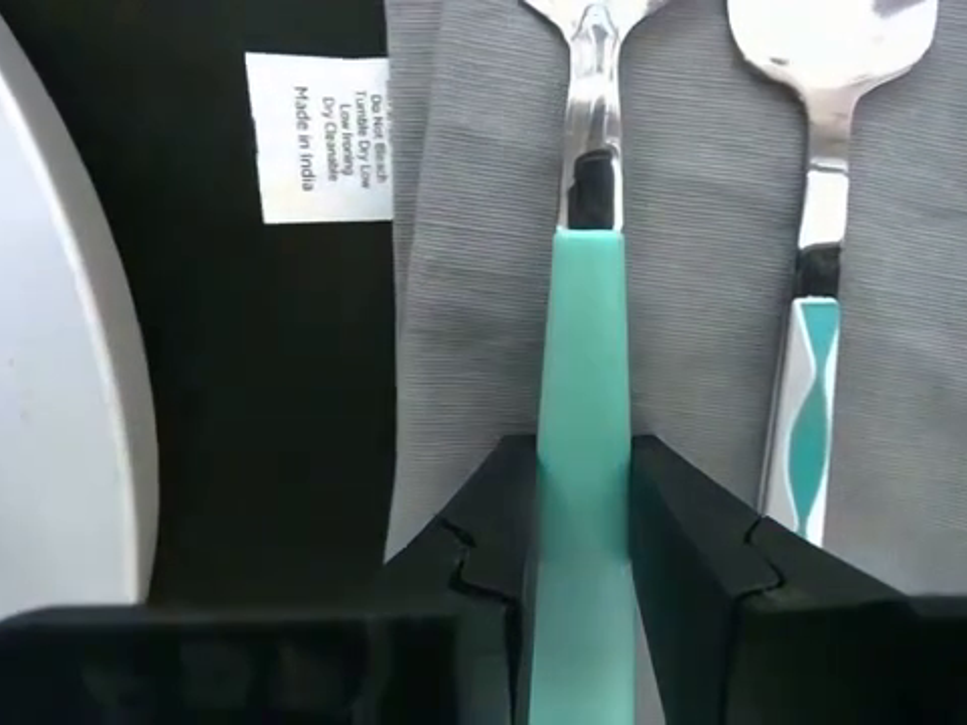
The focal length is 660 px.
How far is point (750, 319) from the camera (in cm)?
10.5
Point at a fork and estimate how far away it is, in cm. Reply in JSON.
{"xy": [583, 383], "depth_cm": 9.6}
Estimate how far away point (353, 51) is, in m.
0.10
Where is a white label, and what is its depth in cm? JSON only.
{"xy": [313, 137], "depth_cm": 10.4}
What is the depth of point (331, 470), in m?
0.12
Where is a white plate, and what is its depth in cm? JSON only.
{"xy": [13, 345], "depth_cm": 11.1}
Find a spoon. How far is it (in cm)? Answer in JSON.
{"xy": [812, 262], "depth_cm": 10.1}
